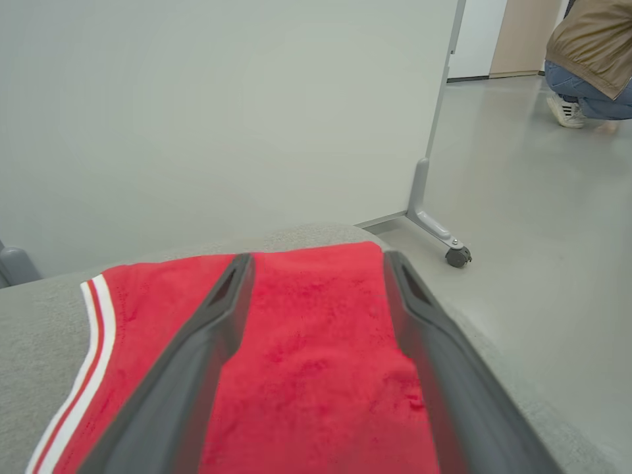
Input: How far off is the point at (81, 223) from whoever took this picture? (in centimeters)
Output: 55.3 cm.
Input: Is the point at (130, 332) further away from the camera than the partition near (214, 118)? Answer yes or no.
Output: No.
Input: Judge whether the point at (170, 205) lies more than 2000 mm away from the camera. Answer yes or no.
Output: No.
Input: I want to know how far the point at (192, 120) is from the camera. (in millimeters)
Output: 544 mm.
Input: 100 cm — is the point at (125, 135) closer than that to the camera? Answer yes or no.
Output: Yes.
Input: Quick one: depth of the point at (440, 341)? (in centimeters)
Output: 7.3 cm.
